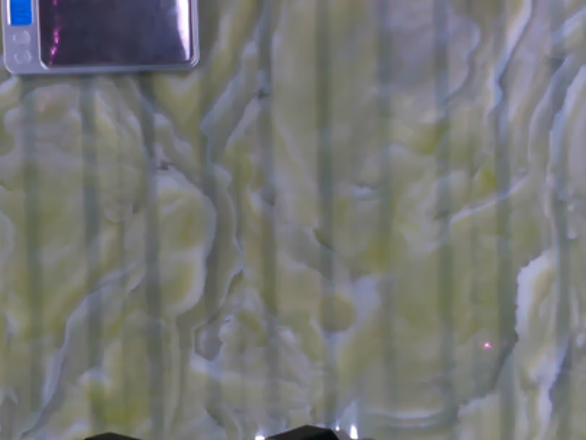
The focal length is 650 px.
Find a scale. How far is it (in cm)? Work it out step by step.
Pixel: (68, 36)
Endpoints: (5, 37), (197, 37)
Size in the image = 197 − 5 = 192 px
Actual size ≈ 12.7 cm
Distance from the camera = focal length × actual size / size in the image = 650 × 12.7 / 192 = 43.0 cm
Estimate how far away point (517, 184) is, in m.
0.45
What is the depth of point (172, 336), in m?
0.45
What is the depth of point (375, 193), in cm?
44.9
